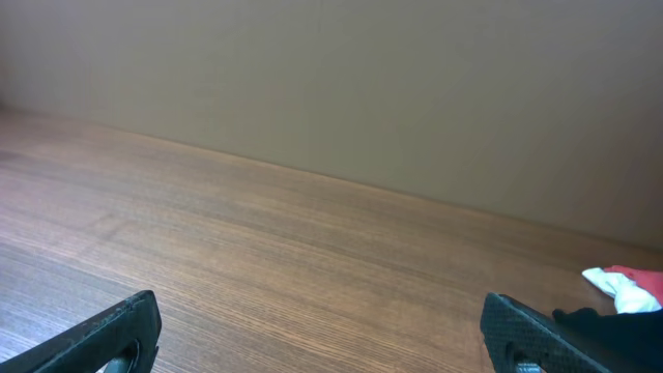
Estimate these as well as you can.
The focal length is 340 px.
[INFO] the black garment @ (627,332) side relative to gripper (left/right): right
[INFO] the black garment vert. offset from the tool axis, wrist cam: down 8 inches
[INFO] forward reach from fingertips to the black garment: 7 inches
